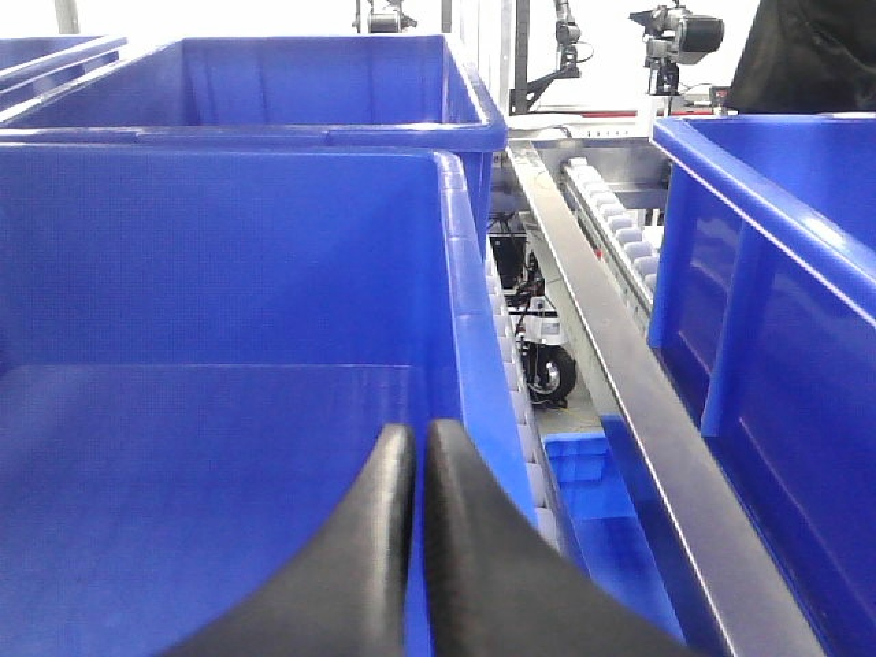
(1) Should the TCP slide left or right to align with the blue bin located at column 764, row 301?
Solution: Right
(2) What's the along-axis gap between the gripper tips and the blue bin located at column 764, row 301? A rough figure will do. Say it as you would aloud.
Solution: Twenty-two centimetres
